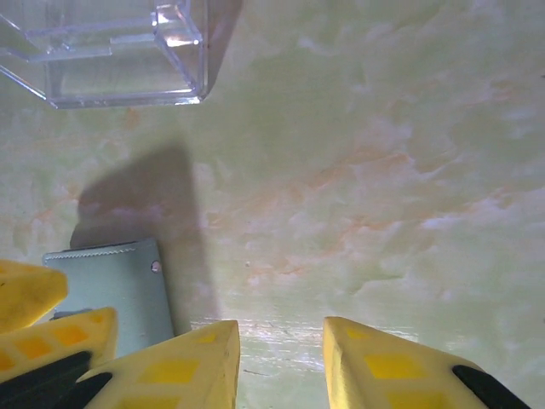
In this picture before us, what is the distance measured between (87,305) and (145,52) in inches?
5.93

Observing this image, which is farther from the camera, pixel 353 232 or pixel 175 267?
pixel 175 267

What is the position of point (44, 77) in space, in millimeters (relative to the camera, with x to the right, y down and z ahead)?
(-144, -80, 205)

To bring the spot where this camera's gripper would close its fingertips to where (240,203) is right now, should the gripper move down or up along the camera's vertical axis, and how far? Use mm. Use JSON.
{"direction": "up", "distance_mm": 37}

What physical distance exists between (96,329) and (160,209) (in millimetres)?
87

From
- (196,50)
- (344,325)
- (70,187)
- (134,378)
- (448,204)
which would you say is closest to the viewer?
(134,378)

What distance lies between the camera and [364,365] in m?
0.066

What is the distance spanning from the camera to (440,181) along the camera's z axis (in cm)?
15.9

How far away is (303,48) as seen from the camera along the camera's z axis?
167mm

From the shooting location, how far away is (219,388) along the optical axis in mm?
67

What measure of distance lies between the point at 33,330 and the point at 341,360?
0.330ft

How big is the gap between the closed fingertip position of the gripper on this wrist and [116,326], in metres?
0.075

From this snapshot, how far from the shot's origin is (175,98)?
18.6 cm

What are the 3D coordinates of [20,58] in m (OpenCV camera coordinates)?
(-0.161, -0.093, 0.209)

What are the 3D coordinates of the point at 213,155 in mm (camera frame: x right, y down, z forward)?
(-34, -28, 184)

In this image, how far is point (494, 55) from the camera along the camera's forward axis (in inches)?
5.84

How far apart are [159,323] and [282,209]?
0.099 metres

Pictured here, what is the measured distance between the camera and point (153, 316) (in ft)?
0.629

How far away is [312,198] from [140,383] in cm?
12.6

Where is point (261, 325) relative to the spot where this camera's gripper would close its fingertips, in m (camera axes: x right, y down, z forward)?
(-0.009, 0.032, 0.095)

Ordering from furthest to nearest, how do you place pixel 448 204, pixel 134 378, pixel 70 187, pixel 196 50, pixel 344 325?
pixel 70 187
pixel 196 50
pixel 448 204
pixel 344 325
pixel 134 378

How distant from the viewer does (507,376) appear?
16.0 centimetres

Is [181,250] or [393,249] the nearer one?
[393,249]

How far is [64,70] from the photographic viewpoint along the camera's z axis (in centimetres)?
20.1

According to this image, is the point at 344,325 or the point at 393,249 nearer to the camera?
the point at 344,325

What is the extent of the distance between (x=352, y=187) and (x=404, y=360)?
0.356 feet

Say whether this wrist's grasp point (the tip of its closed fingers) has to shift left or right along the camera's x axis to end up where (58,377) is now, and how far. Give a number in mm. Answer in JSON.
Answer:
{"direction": "left", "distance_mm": 64}
